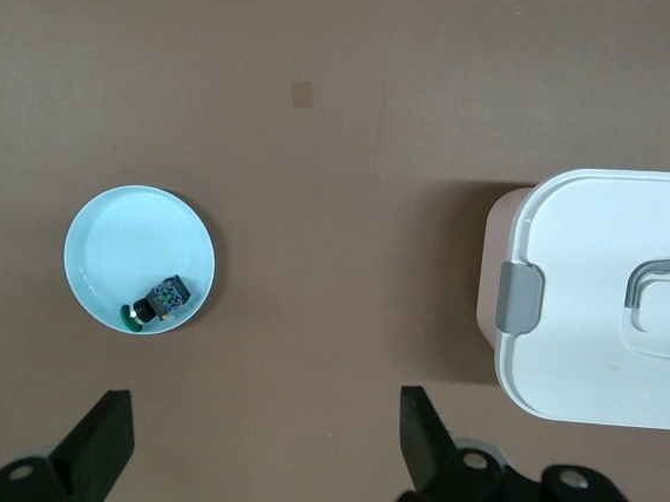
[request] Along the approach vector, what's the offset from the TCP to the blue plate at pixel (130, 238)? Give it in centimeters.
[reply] Approximately 40.0 cm
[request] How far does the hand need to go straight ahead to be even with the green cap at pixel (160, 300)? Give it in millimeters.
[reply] Approximately 375 mm
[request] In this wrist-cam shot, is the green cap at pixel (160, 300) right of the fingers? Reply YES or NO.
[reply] NO
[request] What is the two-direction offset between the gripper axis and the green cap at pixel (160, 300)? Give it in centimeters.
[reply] Left by 15.6 cm; down by 6.1 cm
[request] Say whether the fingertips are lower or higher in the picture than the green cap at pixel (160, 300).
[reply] Lower
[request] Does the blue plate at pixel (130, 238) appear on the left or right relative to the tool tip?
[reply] Left
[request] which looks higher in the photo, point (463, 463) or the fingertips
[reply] The fingertips
